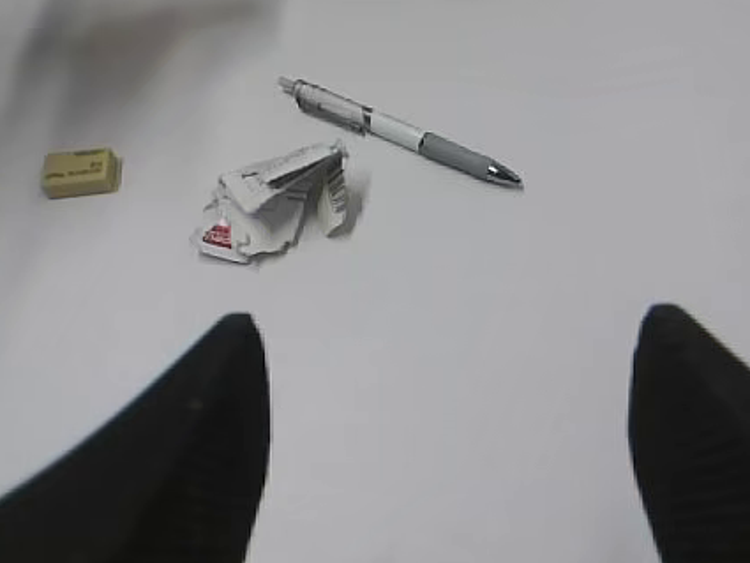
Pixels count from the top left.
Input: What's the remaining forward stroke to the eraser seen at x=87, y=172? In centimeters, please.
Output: Around 29.8 centimeters to go.
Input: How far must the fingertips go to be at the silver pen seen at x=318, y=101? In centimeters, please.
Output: It measures 34.9 centimeters.
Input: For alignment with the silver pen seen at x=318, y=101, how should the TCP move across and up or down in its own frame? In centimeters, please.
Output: The gripper should go 6.4 centimeters to the left and 7.1 centimeters down.
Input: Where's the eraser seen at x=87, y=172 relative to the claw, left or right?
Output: From what I can see, left.
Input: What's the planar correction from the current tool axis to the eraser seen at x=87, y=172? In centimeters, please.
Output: The in-plane displacement from the gripper axis to the eraser seen at x=87, y=172 amounts to 17.3 centimeters to the left and 9.4 centimeters down.
